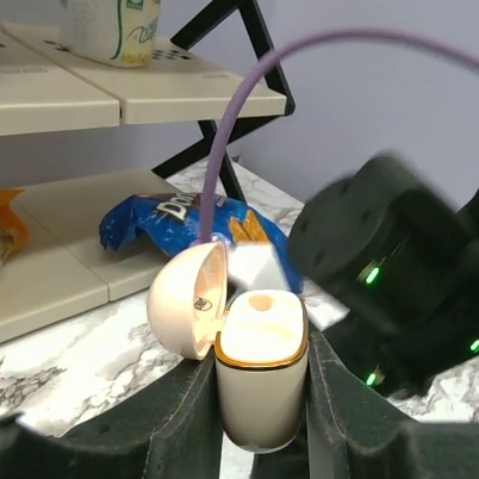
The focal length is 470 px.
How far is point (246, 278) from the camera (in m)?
0.262
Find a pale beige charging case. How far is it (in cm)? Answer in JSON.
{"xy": [257, 337], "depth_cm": 11.3}
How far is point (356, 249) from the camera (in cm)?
19.3
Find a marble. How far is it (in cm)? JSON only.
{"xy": [62, 374], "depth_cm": 44.4}
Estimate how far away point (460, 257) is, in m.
0.215
